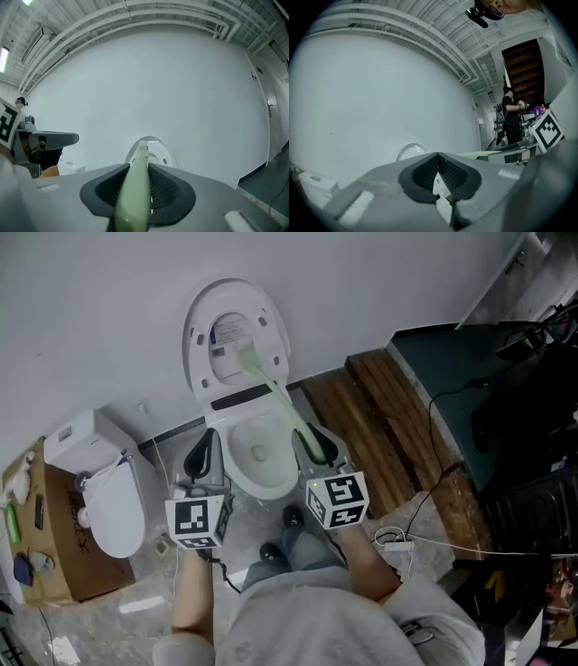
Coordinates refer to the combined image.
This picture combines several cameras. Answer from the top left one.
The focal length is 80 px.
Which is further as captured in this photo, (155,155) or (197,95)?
(197,95)

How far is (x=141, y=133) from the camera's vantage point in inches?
27.55

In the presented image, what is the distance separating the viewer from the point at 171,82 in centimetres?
77.2

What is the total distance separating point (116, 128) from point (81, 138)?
0.475 meters

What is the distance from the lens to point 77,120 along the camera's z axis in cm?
80.5

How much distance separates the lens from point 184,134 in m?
0.662

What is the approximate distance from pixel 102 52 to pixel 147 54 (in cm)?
71.0

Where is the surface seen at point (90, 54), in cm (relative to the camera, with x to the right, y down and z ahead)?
(-87.6, -104.3, 102.2)

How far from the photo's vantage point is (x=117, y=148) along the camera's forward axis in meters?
0.695

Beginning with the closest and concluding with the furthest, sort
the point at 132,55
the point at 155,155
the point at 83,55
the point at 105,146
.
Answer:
the point at 155,155
the point at 105,146
the point at 132,55
the point at 83,55

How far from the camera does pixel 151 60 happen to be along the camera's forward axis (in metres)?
0.852

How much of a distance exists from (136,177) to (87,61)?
1.554 meters

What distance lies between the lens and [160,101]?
74.3 centimetres

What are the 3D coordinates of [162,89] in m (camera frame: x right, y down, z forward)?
(0.169, -0.253, 0.765)

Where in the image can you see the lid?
(151, 147)

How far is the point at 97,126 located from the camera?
2.495ft

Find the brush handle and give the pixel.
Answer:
[133,198]

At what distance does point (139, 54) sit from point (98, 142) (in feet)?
3.638

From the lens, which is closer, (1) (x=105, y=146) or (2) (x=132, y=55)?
(1) (x=105, y=146)
